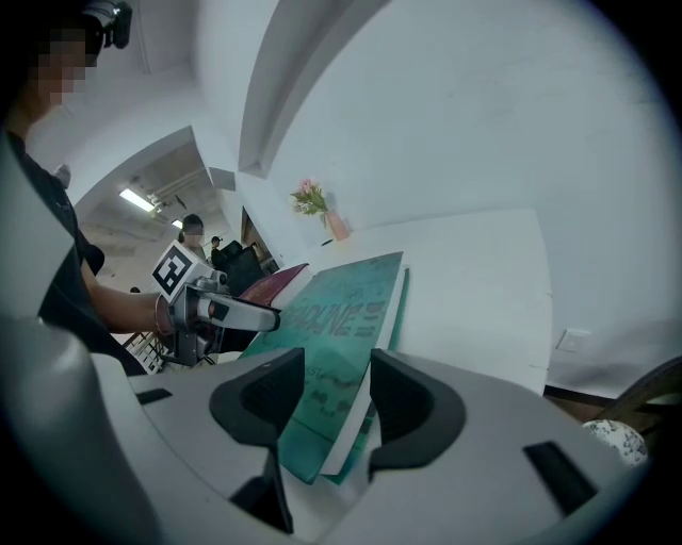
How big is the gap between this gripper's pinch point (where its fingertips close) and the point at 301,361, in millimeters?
23

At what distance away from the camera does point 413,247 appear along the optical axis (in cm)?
32.5

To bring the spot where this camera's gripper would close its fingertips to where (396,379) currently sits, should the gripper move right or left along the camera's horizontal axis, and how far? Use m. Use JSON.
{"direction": "right", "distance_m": 0.036}

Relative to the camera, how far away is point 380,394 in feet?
0.265

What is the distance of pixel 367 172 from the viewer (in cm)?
49.0

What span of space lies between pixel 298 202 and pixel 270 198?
697 millimetres

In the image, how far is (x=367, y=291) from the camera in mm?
168

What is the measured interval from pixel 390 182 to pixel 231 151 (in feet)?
3.890

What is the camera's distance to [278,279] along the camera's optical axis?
38.2 cm

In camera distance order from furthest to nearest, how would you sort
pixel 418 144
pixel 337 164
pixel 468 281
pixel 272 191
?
1. pixel 272 191
2. pixel 337 164
3. pixel 418 144
4. pixel 468 281

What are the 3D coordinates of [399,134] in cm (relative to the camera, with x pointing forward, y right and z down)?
(33.8, 15.9, -35.1)

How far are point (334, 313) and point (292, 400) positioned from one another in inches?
3.55

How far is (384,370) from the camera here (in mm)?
80

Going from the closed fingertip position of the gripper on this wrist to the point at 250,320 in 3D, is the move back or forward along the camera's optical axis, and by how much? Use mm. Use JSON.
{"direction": "forward", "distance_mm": 57}

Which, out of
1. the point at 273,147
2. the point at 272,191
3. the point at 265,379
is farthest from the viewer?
the point at 272,191

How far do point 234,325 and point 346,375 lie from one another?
0.435 ft

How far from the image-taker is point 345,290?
0.192 metres

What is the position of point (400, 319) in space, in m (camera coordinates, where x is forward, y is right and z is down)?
(0.189, 0.077, 0.066)

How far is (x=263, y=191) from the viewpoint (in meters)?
1.122

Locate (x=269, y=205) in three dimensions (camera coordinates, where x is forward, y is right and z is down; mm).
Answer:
(1155, -545, -481)

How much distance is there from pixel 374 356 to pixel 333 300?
101 millimetres

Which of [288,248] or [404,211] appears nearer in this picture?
[404,211]

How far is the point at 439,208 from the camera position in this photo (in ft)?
1.257

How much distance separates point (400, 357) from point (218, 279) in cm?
25.3

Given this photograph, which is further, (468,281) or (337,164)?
(337,164)

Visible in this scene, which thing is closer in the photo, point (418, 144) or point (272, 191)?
point (418, 144)

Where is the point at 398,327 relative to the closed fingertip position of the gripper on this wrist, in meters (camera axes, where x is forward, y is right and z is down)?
(0.075, 0.079, 0.020)
